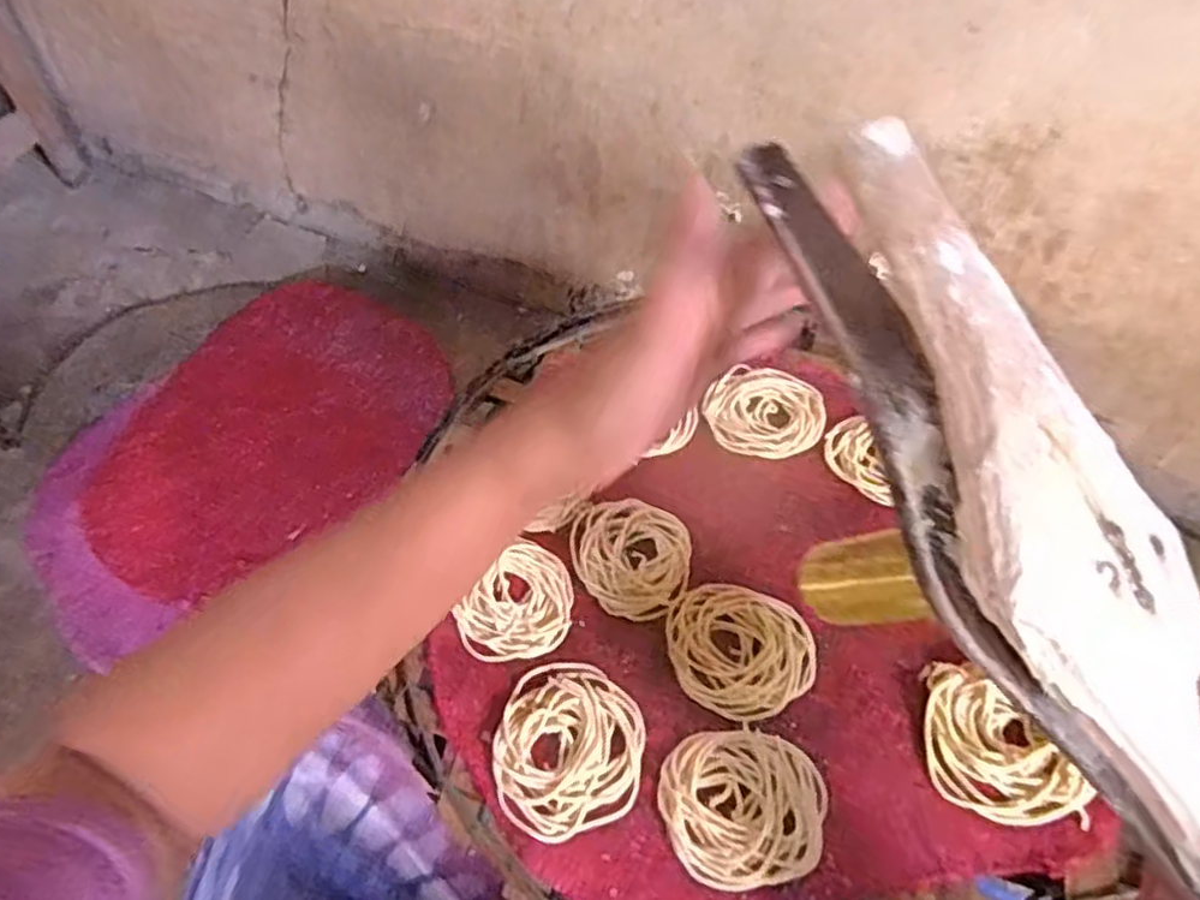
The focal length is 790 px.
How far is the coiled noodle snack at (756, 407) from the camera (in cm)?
50.5
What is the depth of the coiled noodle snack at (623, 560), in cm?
45.2
